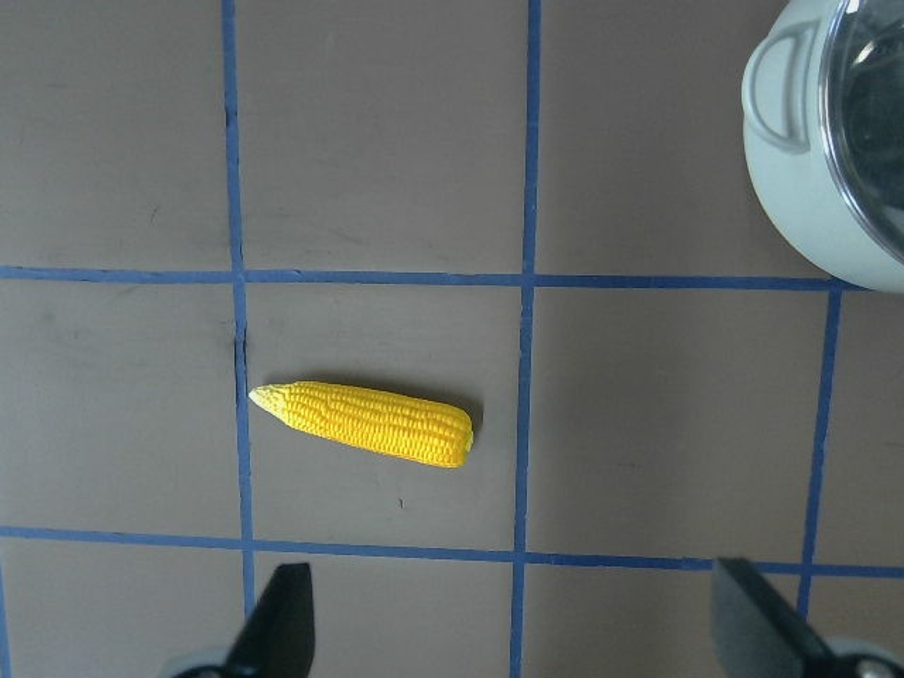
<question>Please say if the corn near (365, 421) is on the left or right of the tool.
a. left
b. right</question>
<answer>a. left</answer>
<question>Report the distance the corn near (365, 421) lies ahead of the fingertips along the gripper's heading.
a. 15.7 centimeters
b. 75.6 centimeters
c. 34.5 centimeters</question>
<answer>c. 34.5 centimeters</answer>
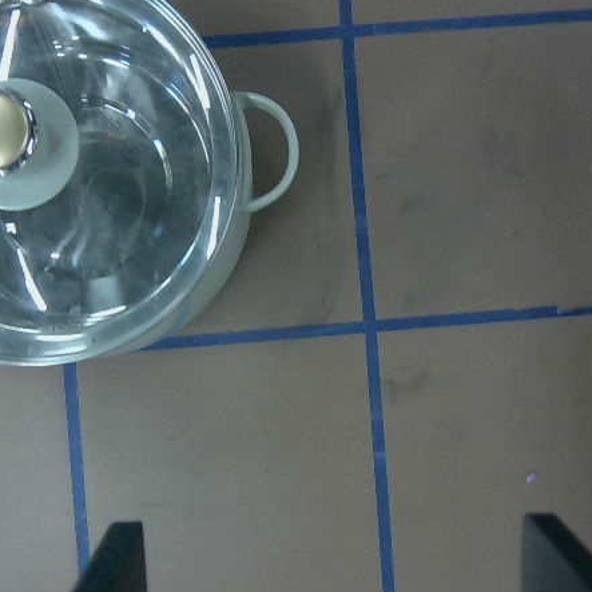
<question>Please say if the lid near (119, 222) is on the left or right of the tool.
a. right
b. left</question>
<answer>b. left</answer>
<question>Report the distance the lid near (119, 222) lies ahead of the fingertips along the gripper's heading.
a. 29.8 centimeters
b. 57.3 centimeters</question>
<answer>a. 29.8 centimeters</answer>
